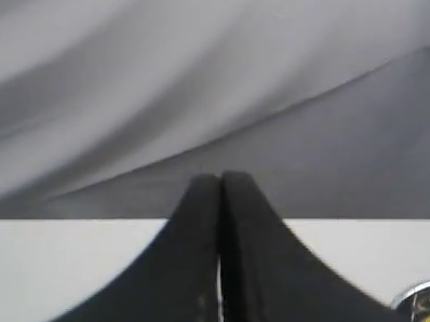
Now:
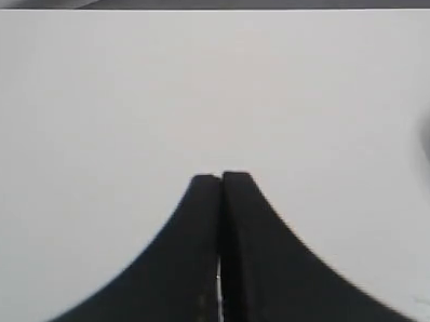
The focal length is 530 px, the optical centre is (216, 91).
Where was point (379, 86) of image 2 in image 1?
hidden
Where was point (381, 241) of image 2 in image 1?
out of view
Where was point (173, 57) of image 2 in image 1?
hidden
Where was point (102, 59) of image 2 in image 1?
[97, 277]
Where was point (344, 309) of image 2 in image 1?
on the gripper
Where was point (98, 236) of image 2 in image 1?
out of view
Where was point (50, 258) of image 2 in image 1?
out of view
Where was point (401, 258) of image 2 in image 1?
out of view
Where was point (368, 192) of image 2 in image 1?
out of view
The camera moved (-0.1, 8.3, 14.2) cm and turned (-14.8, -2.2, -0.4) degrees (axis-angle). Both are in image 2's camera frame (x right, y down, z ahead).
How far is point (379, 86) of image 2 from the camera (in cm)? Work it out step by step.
Same point in image 1: hidden, so can't triangulate
Estimated depth ≈ 49.1 cm
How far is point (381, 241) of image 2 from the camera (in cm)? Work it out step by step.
Same point in image 1: out of view, so can't triangulate
Estimated depth ≈ 33.8 cm
